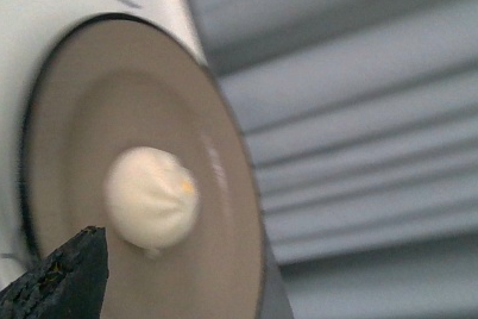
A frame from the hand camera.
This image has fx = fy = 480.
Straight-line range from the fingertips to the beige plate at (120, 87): 19.8 centimeters.
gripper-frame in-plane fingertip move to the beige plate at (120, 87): Left: 8.4 centimeters, then down: 4.3 centimeters.
